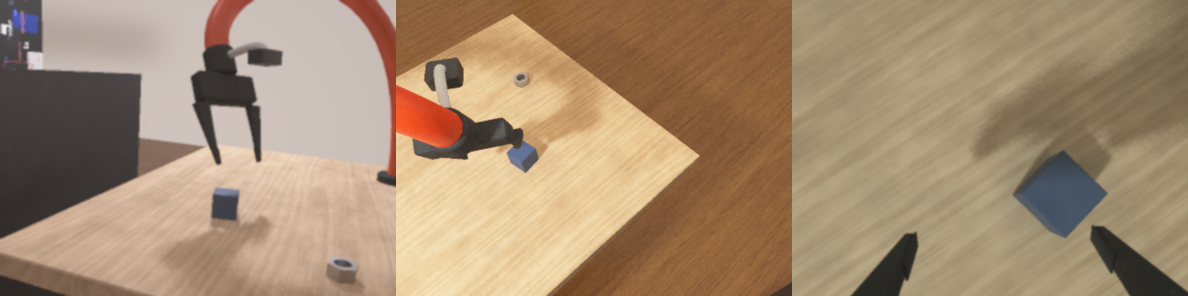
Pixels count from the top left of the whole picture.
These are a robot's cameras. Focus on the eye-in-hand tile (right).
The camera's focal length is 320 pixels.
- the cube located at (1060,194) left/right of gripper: right
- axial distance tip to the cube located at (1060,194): 0.045 m
